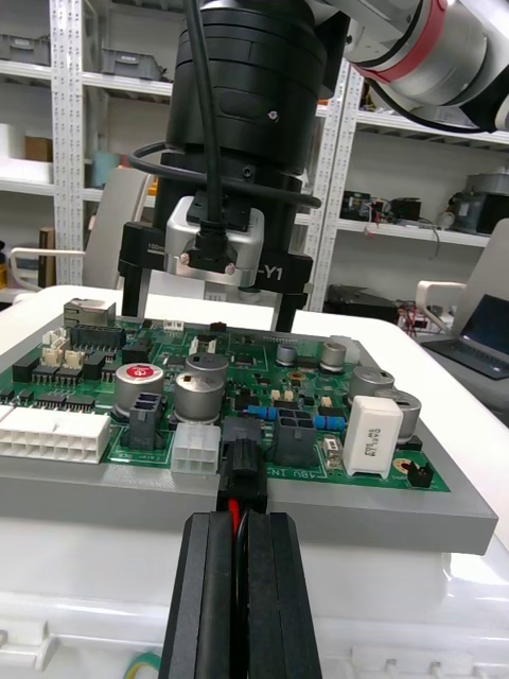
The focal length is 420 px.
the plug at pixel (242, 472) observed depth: 11.8cm
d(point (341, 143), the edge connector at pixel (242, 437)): 265.9cm
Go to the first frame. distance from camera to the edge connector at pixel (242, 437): 13.8cm
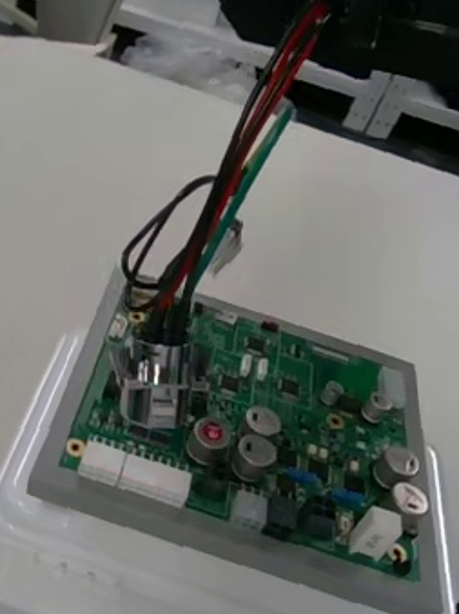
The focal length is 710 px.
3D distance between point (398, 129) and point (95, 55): 217.1cm
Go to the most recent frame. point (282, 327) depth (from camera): 44.1cm
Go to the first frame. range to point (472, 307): 172.5cm
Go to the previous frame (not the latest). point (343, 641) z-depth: 14.2cm
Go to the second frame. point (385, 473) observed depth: 36.9cm
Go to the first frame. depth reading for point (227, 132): 20.2cm
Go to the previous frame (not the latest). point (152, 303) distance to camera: 82.5cm
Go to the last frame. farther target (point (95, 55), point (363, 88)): point (363, 88)
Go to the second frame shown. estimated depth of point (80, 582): 35.8cm
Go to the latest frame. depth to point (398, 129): 303.7cm
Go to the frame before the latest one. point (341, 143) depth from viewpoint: 245.5cm
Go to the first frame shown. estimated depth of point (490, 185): 246.7cm
